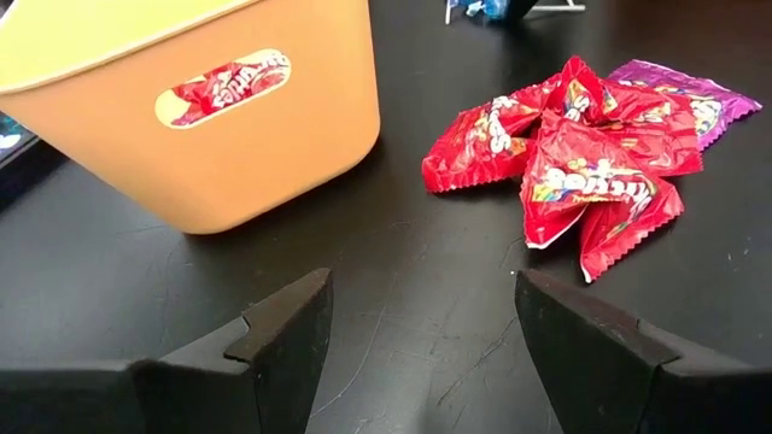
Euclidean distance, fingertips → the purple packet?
0.220m.

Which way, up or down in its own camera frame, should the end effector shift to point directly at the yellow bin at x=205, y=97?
Up.

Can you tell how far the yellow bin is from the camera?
0.290m.

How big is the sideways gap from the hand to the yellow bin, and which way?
Left by 0.148m.

